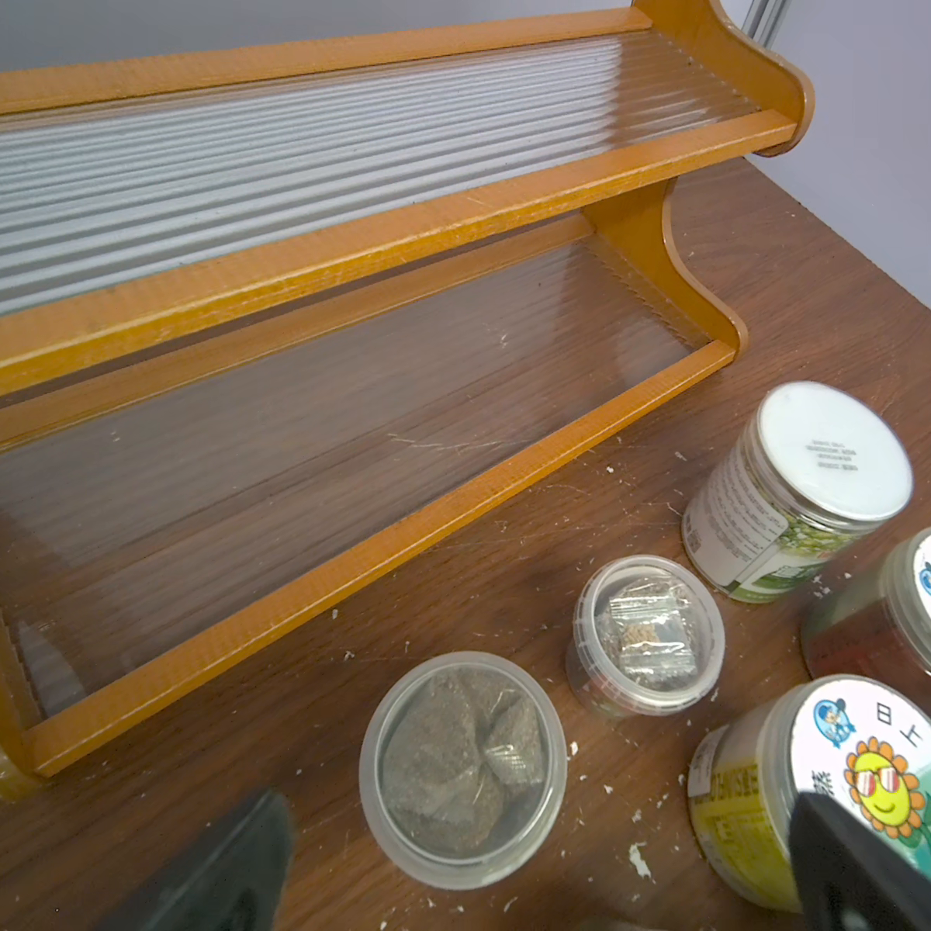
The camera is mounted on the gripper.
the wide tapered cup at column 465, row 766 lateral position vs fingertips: Left by 2.6 cm
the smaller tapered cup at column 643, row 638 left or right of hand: Right
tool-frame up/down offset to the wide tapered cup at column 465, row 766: Down by 8.6 cm
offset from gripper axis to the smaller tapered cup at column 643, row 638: Right by 5.1 cm, down by 7.2 cm
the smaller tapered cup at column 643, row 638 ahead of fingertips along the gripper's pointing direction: 12.7 cm
